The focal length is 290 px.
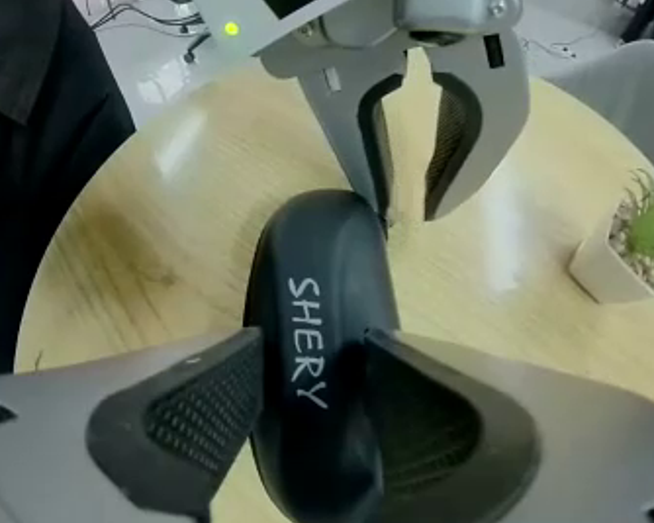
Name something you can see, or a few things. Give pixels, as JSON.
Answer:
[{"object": "black glasses case", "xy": [316, 373]}]

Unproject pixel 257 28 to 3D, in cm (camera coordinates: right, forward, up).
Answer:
(-2.3, 7.4, 7.4)

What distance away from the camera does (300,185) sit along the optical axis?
203mm

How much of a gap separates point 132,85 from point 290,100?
5.687ft

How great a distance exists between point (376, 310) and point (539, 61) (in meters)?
2.372

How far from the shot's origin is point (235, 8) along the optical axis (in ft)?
0.224

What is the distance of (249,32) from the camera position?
7.5 cm

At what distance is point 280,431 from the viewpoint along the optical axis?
10.4 centimetres

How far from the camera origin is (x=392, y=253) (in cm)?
18.6

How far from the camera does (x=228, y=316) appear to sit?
0.171 metres

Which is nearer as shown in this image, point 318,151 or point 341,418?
point 341,418

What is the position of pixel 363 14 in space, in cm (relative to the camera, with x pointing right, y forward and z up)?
(1.5, 8.4, 9.0)

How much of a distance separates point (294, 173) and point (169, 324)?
0.429 feet

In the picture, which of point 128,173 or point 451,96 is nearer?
point 451,96

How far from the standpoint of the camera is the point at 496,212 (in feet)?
0.649

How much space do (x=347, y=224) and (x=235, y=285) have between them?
0.083 metres

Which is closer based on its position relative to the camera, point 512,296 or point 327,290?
point 327,290

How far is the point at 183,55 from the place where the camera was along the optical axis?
1.366 m
